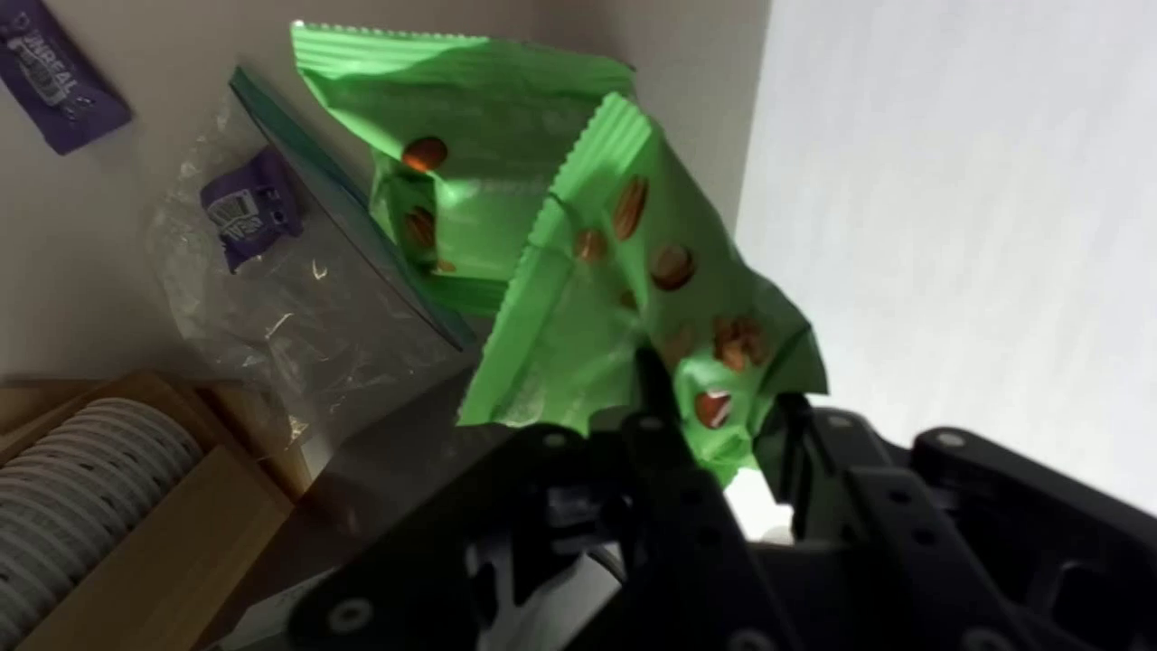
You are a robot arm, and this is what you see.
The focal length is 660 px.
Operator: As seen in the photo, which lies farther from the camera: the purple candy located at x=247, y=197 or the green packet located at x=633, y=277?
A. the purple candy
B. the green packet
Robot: A. the purple candy
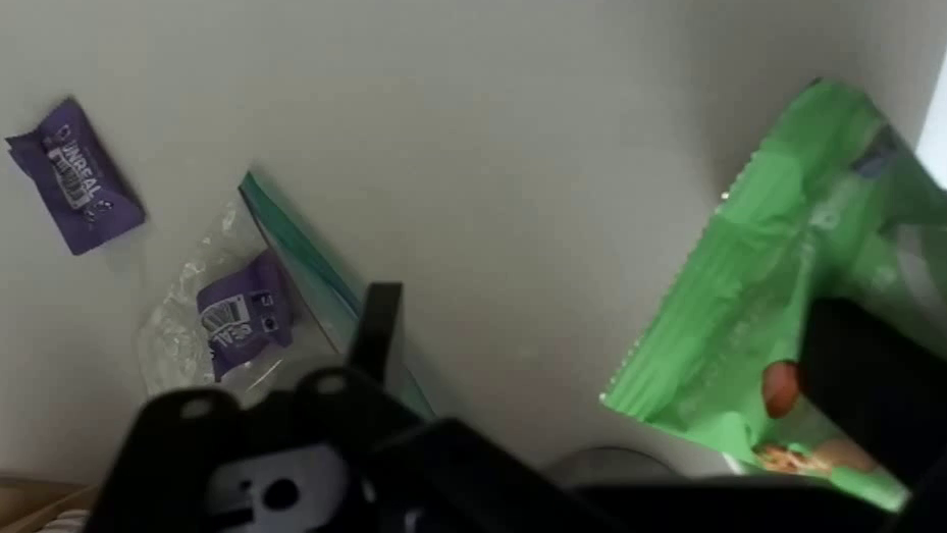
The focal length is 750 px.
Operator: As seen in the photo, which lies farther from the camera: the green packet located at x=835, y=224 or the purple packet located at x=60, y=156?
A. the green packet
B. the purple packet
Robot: B. the purple packet
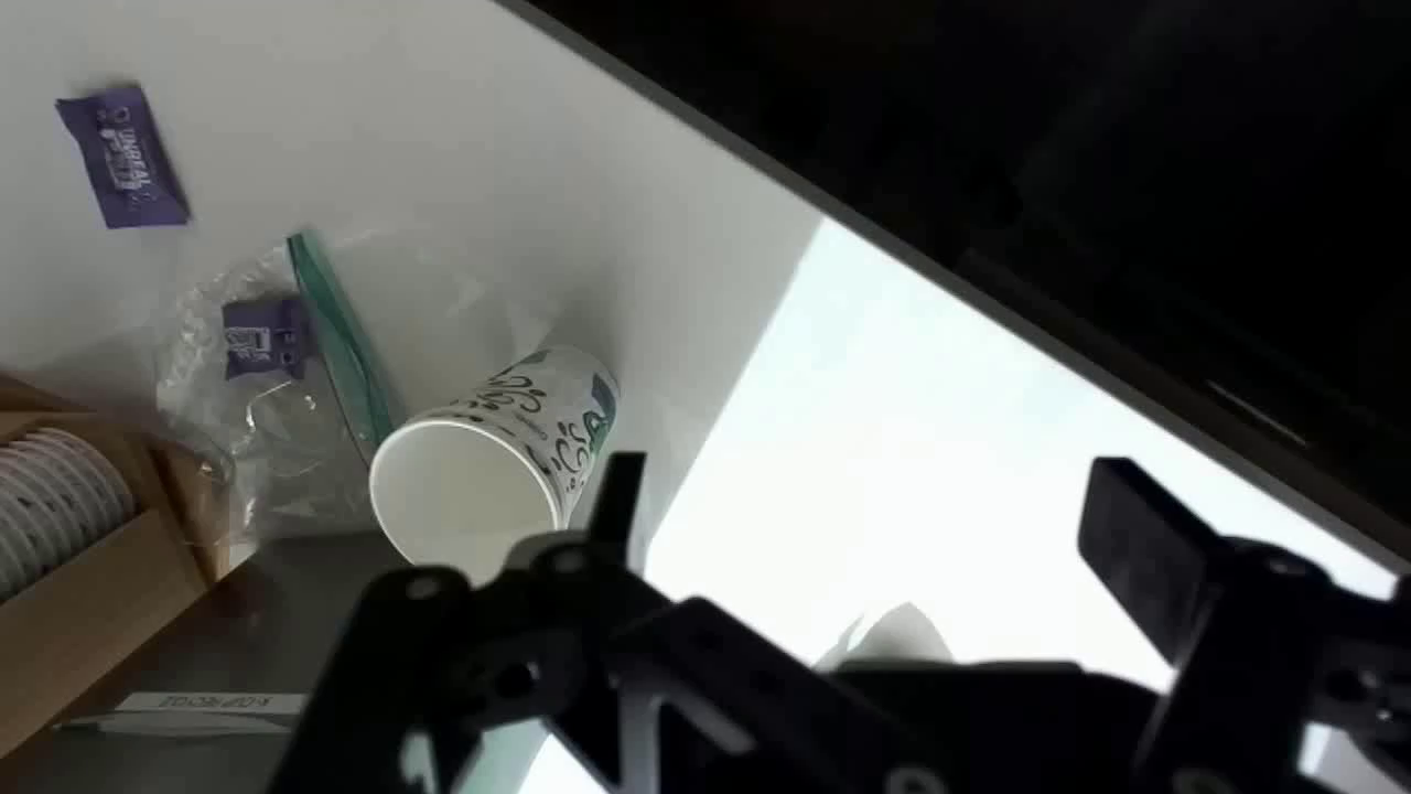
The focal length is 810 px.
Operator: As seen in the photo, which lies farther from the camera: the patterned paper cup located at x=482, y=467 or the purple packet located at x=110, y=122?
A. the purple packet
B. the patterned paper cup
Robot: A. the purple packet
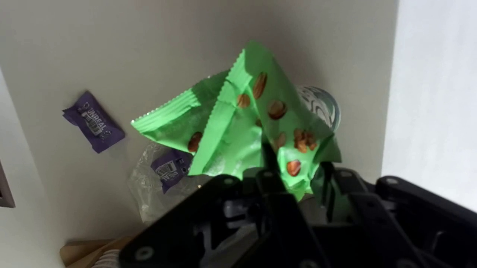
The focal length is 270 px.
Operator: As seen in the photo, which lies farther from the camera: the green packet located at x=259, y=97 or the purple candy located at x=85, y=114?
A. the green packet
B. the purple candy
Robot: B. the purple candy
